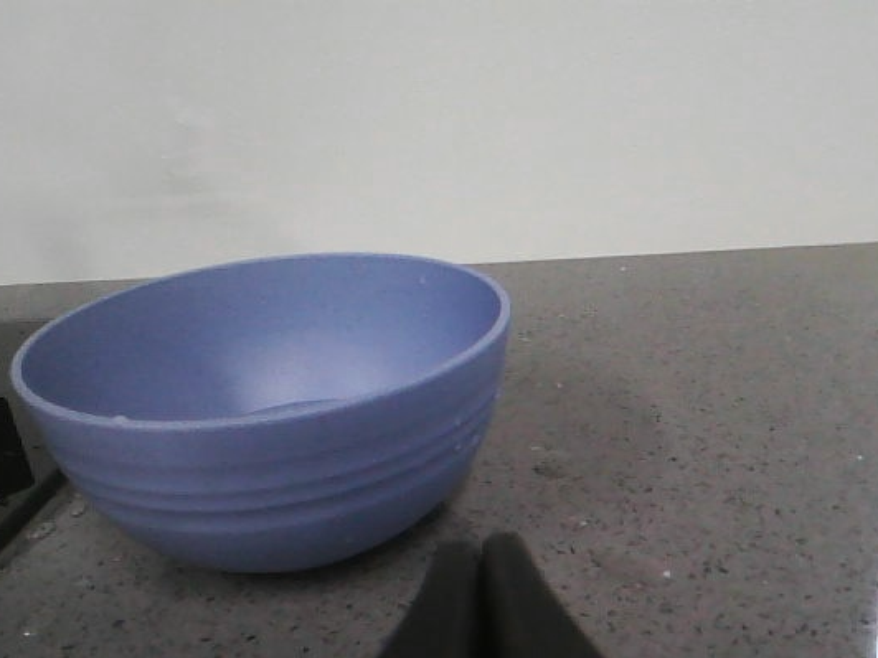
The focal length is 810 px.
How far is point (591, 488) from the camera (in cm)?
28.8
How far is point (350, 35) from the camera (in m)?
0.519
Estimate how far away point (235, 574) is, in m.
0.256
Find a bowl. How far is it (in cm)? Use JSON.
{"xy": [226, 386], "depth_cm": 31.6}
